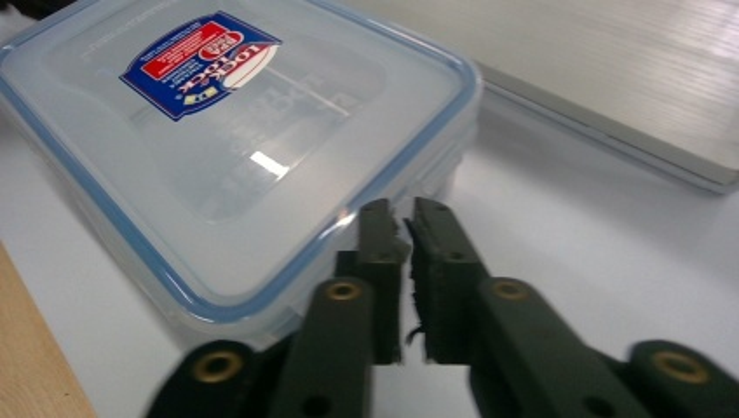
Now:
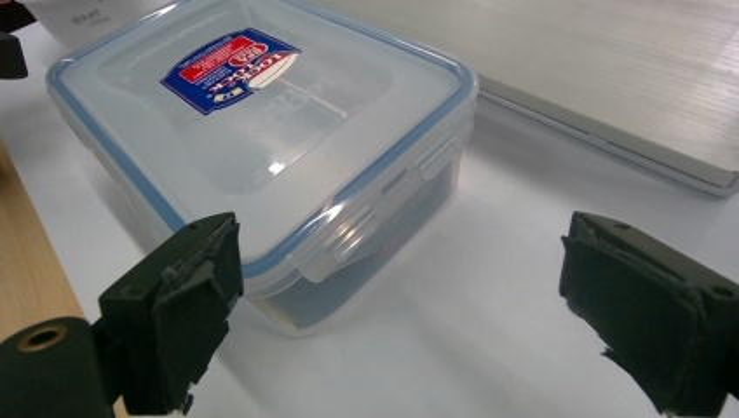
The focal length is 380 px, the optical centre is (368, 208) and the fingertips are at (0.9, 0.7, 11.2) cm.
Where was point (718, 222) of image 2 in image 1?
[718, 220]
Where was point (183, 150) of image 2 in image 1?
[152, 165]
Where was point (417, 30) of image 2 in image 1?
[398, 7]
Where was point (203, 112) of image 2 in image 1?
[172, 117]
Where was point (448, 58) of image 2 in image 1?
[448, 52]
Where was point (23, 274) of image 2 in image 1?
out of view
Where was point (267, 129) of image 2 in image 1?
[248, 138]
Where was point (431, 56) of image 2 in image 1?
[430, 50]
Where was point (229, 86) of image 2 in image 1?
[201, 85]
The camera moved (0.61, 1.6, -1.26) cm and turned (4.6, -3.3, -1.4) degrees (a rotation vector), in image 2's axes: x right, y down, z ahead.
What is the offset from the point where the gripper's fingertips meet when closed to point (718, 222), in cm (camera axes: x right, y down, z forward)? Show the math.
In image 1: (718, 220)
Lens distortion: small
With the camera's turn undone = (718, 220) rotated by (-4.6, 3.3, 1.4) degrees = (763, 262)
Shift in x = 763 − 718 = 45 px
Pixels from centre = 763 − 368 = 395 px
Depth = (focal length × move right − pixels from centre × move ahead) / shift = (380 × 0.61 − 395 × (-1.26)) / 45 = (231.8 − (-497.7)) / 45 = 729.5 / 45 = 16.2 cm
Right of the camera ≈ 15.1 cm
Down from the camera ≈ 0.6 cm
From the fingertips = (right, down, depth) − fingertips = (15.1, 0.6, 16.2) − (0.9, 0.7, 11.2) = (14.2, -0.1, 5.0) cm
Between the fingers? no
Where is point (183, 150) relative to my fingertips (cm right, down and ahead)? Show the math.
In image 1: (152, 165)
Lens distortion: small
With the camera's turn undone = (152, 165) rotated by (-4.6, 3.3, 1.4) degrees = (182, 192)
Shift in y = 192 − 150 = 42 px
Pixels from centre = 192 − 208 = -16 px
Depth = (focal length × move down − pixels from centre × move ahead) / shift = (380 × 1.6 − (-16) × (-1.26)) / 42 = (608 − 20.16) / 42 = 587.84 / 42 = 14.0 cm
Right of the camera = (x − centre x) × depth / focal length = (183 − 368) × 14.0 / 380 = -6.8 cm
Down from the camera = (y − centre y) × depth / focal length = (150 − 208) × 14.0 / 380 = -2.1 cm
From the fingertips = (right, down, depth) − fingertips = (-6.8, -2.1, 14.0) − (0.9, 0.7, 11.2) = (-7.7, -2.8, 2.8) cm
Between the fingers? no
